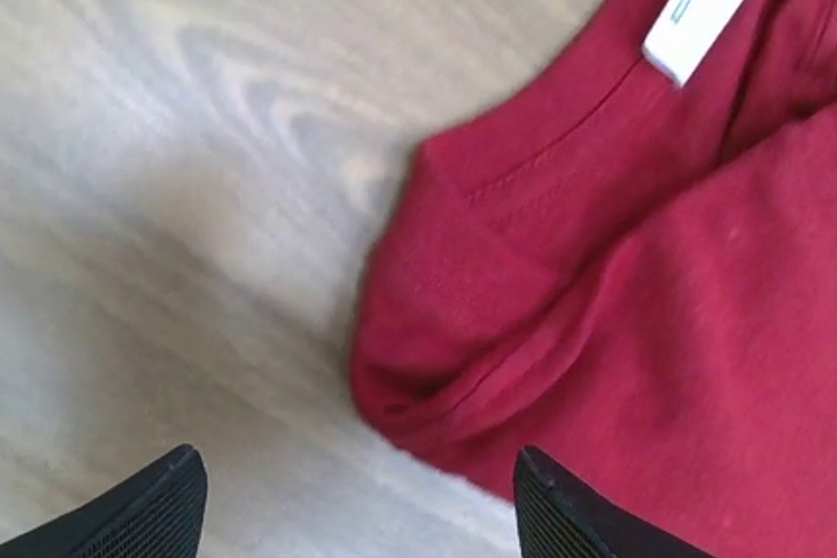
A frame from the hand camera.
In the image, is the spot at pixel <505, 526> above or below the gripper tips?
below
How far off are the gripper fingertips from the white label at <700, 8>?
13.4 centimetres
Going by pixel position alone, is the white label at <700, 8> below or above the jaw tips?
above
